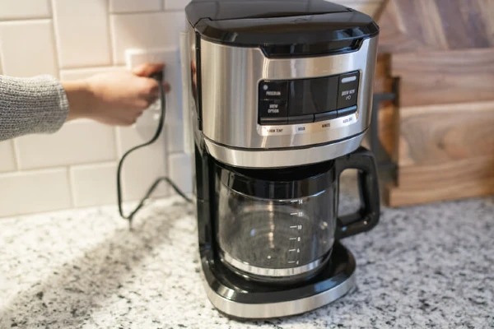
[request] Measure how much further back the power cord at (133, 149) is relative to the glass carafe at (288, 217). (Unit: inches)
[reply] 6.0 inches
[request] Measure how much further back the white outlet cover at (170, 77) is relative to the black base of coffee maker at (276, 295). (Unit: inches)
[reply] 7.4 inches
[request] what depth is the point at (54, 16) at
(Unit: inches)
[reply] 43.4 inches
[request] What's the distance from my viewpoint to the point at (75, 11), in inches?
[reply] 43.6 inches
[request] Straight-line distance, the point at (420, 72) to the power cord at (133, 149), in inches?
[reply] 16.7 inches
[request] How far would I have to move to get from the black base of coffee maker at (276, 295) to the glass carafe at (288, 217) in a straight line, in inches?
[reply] 3.9 inches
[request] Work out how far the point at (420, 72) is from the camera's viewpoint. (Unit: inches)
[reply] 47.0 inches
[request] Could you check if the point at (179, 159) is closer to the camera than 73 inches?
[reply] yes
